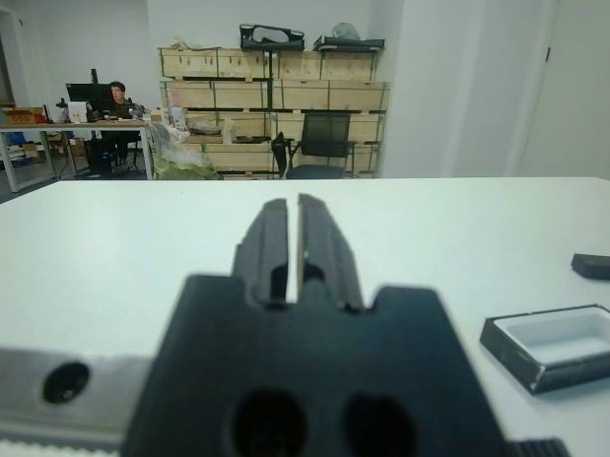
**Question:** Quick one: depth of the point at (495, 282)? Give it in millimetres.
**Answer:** About 301mm.

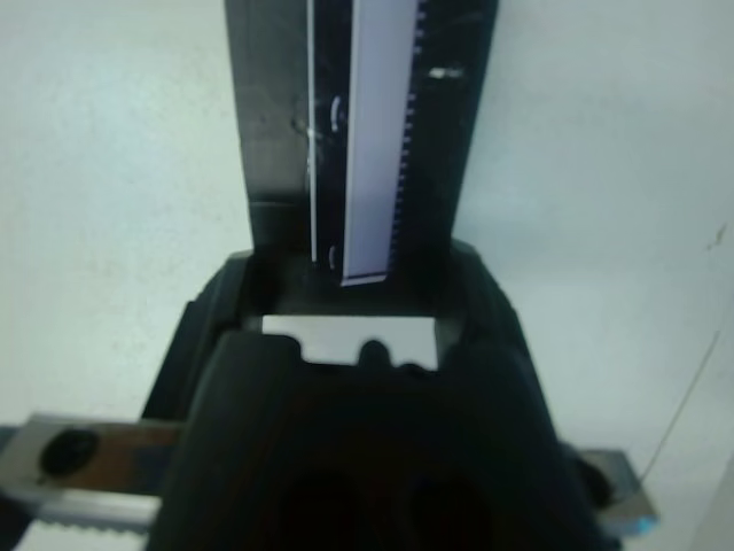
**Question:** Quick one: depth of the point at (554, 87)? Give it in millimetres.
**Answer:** About 115mm.

